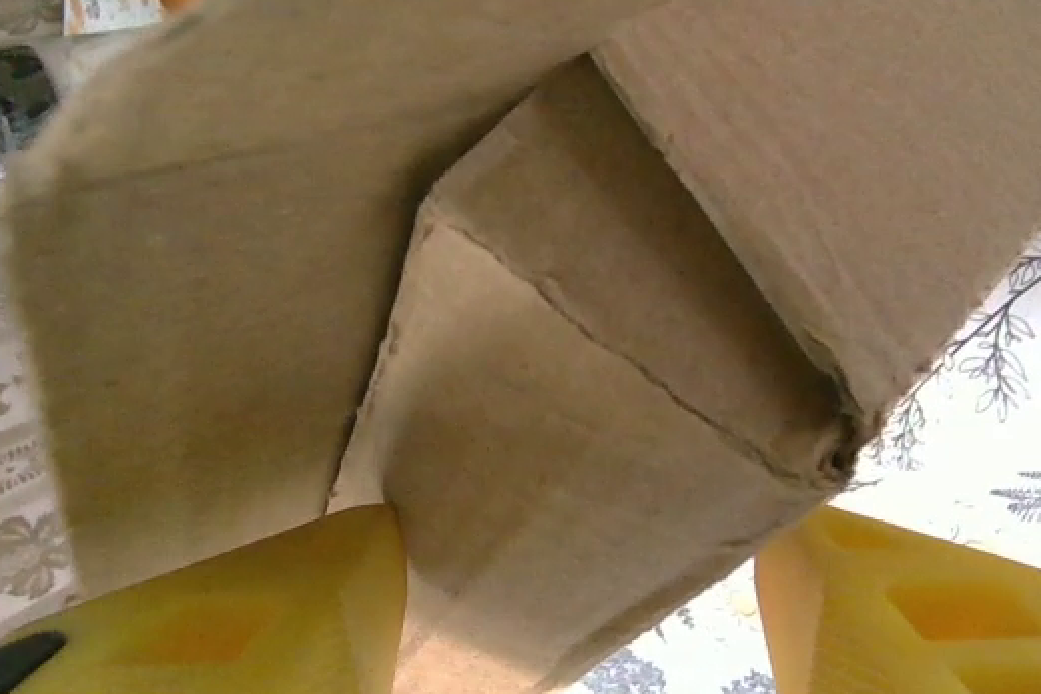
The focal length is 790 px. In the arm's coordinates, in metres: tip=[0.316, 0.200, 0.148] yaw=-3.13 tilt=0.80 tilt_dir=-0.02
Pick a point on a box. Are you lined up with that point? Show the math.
Box: at (588, 448)
Spot straight below the gripper: (583, 544)
Offset right in the image ≈ 0.010 m
Offset up in the image ≈ 0.026 m
Image right, in the arm's axes = (cos(yaw), sin(yaw)) = (cos(-3.13), sin(-3.13)) = (-1.000, -0.012)
Image up, in the arm's axes = (-sin(yaw), cos(yaw)) = (0.012, -1.000)
Move = offset right · image right + offset up · image up = 0.010 · (-1.000, -0.012) + 0.026 · (0.012, -1.000) = (-0.010, -0.026) m
Target = tip + move = (0.316, 0.200) + (-0.010, -0.026) = (0.306, 0.174) m
Length of the move = √((-0.010)² + (-0.026)²) = 0.028 m
Lined up (within 0.02 m)? 0.028 ≥ 0.02, so no
